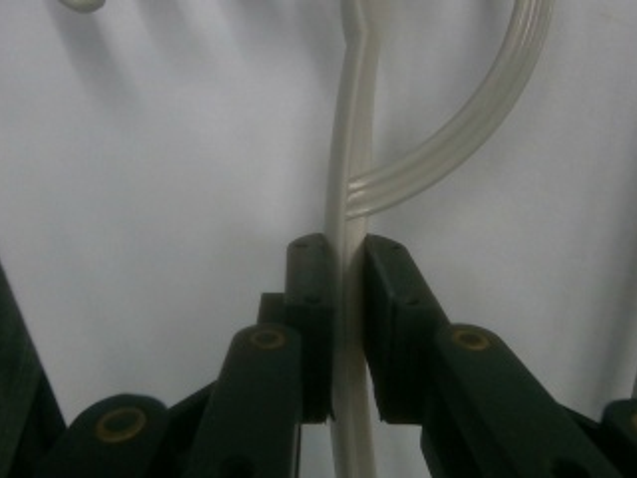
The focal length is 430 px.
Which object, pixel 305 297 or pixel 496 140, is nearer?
pixel 305 297

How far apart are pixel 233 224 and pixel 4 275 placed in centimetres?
7.5

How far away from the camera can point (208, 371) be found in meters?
0.130

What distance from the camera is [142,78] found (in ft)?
0.432

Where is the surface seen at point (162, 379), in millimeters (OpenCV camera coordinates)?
(-48, 43, 130)

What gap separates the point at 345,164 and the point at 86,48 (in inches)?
3.84

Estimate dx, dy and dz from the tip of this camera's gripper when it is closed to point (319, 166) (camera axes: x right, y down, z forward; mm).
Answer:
(-4, -28, 18)

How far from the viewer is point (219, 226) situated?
0.131 meters

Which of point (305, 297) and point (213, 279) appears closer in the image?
point (305, 297)

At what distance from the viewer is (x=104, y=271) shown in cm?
13.1

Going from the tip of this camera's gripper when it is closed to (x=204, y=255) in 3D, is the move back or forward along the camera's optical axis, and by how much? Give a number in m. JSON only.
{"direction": "forward", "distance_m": 0.018}

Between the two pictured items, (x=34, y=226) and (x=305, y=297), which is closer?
(x=305, y=297)

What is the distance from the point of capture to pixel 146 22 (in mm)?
132

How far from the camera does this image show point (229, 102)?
13.2 cm

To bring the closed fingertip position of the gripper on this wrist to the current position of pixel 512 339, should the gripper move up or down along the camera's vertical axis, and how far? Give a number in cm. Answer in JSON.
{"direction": "down", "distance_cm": 2.3}

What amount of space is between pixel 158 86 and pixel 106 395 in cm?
9.7

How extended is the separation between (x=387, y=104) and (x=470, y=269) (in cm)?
5.5

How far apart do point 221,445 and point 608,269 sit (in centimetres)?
12.8

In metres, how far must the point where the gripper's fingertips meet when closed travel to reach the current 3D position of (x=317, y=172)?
0.033

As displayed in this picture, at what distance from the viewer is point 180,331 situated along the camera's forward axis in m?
0.130

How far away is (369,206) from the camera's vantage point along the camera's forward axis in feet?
0.305

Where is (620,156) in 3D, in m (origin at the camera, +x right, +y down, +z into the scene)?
(0.089, -0.024, 0.130)

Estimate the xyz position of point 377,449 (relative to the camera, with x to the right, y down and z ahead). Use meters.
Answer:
(0.016, 0.058, 0.120)

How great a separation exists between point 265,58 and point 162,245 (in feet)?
0.215

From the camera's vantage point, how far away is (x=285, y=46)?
13.2 cm
